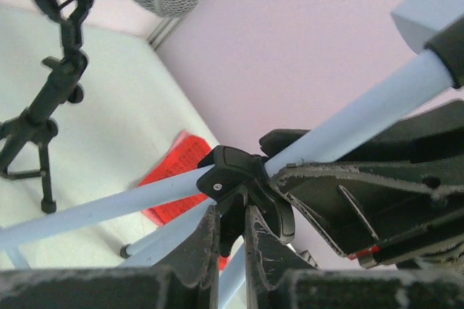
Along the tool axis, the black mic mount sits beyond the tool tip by 0.146 meters.
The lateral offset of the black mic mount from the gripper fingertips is 0.200 meters left.
